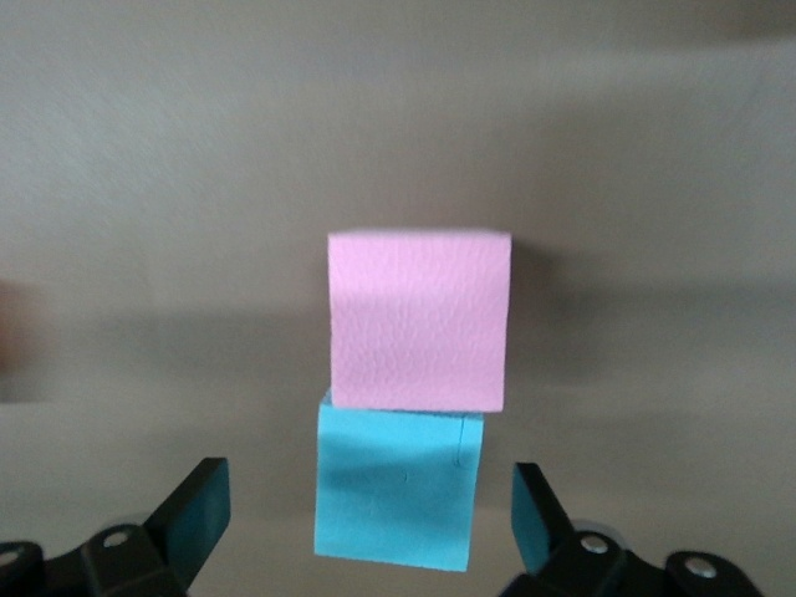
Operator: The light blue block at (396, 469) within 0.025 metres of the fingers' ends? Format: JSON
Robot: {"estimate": true}
